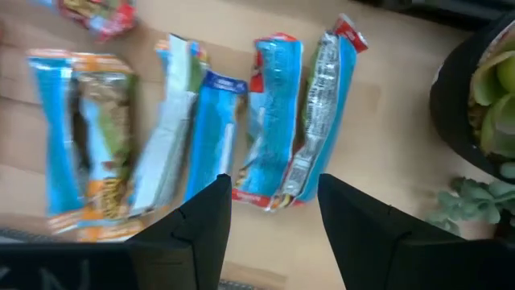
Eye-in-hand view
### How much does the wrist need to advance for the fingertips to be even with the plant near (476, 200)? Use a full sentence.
The forward offset of the plant near (476, 200) from the gripper's fingertips along the approach axis is 3.9 cm.

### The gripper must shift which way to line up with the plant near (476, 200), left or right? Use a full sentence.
In this image, the plant near (476, 200) sits on the gripper's right.

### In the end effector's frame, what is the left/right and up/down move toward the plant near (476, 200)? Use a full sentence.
To line the gripper up with the plant near (476, 200) in its own frame, it should move 12.3 cm to the right and 3.2 cm down.

